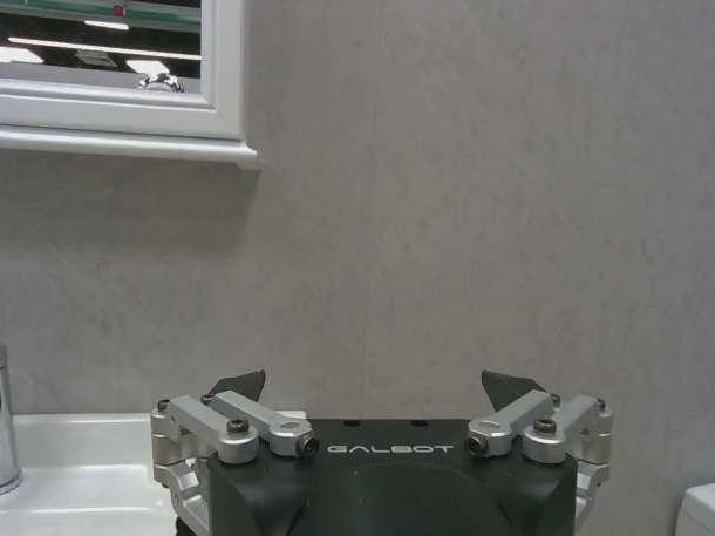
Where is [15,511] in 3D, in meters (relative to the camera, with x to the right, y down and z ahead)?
(-0.425, 0.304, 0.555)

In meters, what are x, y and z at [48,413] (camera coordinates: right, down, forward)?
(-0.457, 0.215, 0.660)

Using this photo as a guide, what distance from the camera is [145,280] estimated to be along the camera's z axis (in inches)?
26.03

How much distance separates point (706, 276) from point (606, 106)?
1.164ft

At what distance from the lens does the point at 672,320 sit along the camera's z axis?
2.646 ft

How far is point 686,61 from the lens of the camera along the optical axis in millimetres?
754

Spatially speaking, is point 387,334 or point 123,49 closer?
point 123,49

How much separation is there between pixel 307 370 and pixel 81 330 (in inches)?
13.26

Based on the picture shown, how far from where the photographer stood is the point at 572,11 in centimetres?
71.5

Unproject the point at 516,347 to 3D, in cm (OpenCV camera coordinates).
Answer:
(26.5, 13.4, 76.6)

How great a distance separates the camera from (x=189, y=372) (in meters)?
0.687

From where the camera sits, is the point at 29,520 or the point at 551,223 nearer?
the point at 29,520

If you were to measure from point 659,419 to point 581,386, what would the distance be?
0.574 ft

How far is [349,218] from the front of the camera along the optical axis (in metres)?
0.699

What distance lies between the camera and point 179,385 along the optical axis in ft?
2.252

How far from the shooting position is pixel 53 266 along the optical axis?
639 millimetres

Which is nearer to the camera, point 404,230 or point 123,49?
point 123,49

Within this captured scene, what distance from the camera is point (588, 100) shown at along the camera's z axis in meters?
0.736

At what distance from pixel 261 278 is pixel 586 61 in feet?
2.015

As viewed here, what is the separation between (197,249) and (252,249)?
8.0 cm

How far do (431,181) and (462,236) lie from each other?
0.328 feet
